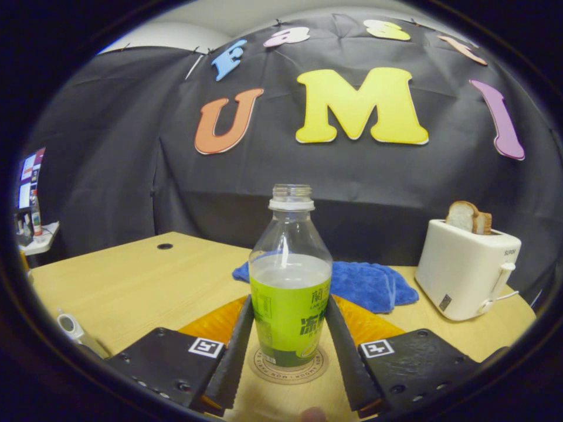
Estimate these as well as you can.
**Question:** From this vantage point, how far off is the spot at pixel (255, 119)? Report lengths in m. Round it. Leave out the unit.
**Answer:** 0.58

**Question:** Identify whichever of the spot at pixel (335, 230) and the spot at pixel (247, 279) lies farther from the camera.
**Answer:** spot at pixel (335, 230)

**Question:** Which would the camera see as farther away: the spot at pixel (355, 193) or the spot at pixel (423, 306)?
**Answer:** spot at pixel (355, 193)

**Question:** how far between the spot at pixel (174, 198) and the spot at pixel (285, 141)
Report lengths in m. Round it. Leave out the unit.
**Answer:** 0.63

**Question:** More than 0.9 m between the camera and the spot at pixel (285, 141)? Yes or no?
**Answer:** No

